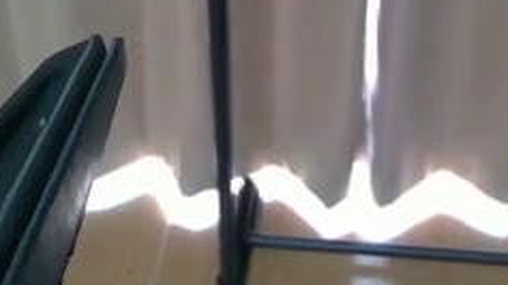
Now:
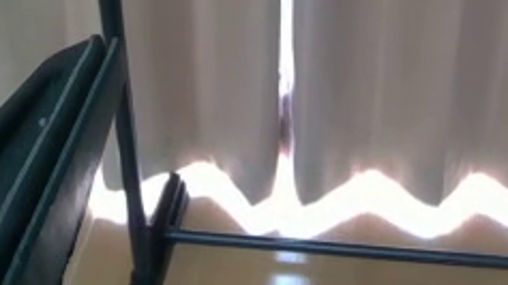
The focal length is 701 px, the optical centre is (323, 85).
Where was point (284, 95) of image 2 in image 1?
[365, 98]
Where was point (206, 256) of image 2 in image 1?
[286, 260]
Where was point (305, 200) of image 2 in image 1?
[381, 202]
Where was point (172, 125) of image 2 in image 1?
[248, 129]
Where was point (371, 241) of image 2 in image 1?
[445, 242]
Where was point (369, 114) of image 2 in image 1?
[446, 115]
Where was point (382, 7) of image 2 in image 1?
[466, 9]
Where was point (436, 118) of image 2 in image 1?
out of view
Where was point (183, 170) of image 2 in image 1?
[254, 174]
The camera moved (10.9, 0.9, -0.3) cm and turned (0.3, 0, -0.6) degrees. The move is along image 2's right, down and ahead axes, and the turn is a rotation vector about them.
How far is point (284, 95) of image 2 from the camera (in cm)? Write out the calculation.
In image 1: (365, 98)
Lens distortion: small
Without the rotation = (365, 98) rotated by (-0.3, 0, 0.6) degrees = (365, 102)
Parallax in x = 365 - 284 = 81 px
Pixels from centre = 365 - 323 = 42 px
Depth = (focal length · move right - pixels from centre · move ahead) / parallax = (701 · 10.9 - 42 · (-0.3)) / 81 = (7640.9 - (-12.6)) / 81 = 7653.5 / 81 = 94.5 cm
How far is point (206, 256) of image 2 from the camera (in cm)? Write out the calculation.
In image 1: (286, 260)
Lens distortion: small
Without the rotation = (286, 260) rotated by (-0.3, 0, 0.6) degrees = (284, 264)
Parallax in x = 284 - 206 = 78 px
Pixels from centre = 284 - 323 = -39 px
Depth = (focal length · move right - pixels from centre · move ahead) / parallax = (701 · 10.9 - (-39) · (-0.3)) / 78 = (7640.9 - 11.7) / 78 = 7629.2 / 78 = 97.8 cm
